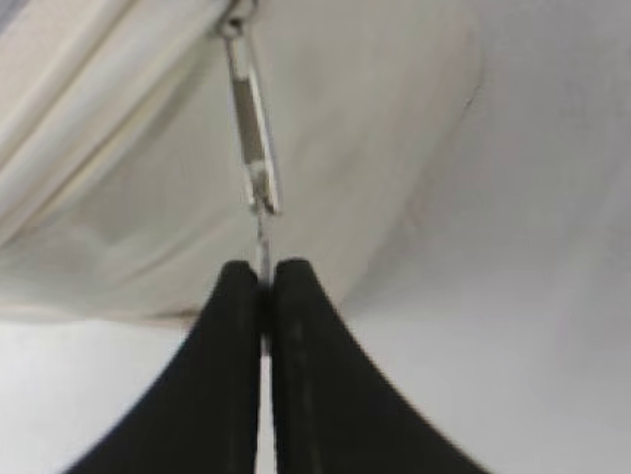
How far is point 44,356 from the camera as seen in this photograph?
8.26 inches

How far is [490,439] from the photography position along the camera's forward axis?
160 millimetres

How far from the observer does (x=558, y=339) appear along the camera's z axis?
158 mm

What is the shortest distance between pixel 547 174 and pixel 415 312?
0.141ft

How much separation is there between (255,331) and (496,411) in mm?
80

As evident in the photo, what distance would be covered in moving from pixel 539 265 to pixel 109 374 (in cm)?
11.6

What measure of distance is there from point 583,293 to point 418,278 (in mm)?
35

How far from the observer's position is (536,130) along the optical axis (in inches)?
6.48

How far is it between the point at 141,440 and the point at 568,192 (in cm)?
11.7

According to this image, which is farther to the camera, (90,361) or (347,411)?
(90,361)

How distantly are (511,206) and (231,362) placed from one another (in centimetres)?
9.5

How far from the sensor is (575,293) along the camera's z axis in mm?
158

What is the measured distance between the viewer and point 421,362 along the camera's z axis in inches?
6.61

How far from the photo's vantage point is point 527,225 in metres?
0.163

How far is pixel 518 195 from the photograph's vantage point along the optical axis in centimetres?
16.4

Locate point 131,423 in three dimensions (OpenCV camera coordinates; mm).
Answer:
(-19, 20, 77)

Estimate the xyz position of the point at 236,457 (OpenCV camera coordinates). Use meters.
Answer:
(-0.008, 0.021, 0.071)

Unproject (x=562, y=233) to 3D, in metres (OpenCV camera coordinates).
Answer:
(0.053, -0.001, 0.160)

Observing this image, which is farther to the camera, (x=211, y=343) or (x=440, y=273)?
(x=440, y=273)

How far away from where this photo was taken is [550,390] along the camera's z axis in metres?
0.158
